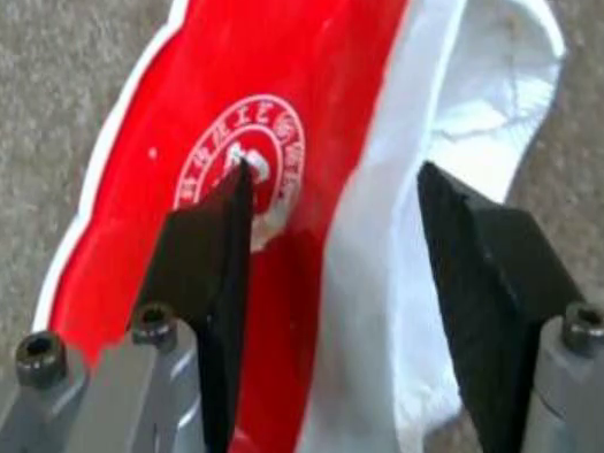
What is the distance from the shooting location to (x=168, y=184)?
0.527 ft

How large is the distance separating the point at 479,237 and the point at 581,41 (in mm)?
102

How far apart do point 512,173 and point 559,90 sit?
0.03 meters

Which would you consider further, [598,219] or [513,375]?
[598,219]

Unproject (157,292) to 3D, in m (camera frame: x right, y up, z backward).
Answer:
(-0.024, -0.008, -0.091)

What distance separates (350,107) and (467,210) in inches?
1.52

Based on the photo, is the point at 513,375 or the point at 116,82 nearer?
the point at 513,375

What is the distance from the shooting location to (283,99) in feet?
0.49

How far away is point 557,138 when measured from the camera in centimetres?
16.9

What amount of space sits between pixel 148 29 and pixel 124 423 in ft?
0.55

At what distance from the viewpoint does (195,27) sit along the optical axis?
0.560ft

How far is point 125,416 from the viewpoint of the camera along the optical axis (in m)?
0.07

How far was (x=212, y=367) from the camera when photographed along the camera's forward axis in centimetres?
8.8

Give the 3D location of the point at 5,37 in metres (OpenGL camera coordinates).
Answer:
(-0.121, 0.058, -0.223)

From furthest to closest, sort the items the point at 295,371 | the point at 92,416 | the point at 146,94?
the point at 146,94
the point at 295,371
the point at 92,416

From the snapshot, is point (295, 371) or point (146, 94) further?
point (146, 94)

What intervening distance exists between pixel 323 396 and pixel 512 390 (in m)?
0.04

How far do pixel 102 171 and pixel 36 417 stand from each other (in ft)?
0.37

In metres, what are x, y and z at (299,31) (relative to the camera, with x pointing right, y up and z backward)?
(-0.001, 0.040, -0.151)

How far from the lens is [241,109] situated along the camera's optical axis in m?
0.16

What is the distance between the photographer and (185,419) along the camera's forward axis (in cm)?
8.2

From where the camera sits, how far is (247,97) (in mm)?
156

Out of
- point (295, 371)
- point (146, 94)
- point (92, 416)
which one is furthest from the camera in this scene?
point (146, 94)
